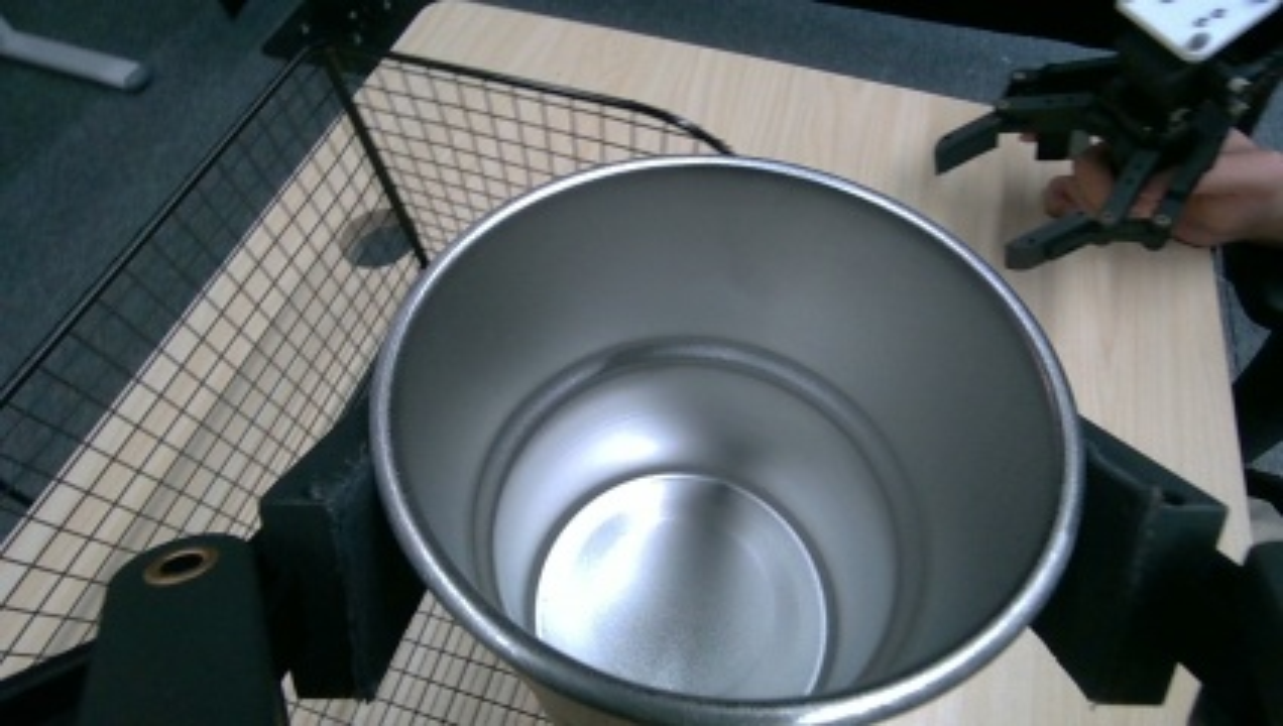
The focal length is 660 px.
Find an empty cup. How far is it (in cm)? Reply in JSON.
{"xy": [727, 455], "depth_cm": 11.4}
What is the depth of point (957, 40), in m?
1.464
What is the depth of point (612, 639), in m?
0.103
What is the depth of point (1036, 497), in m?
0.068
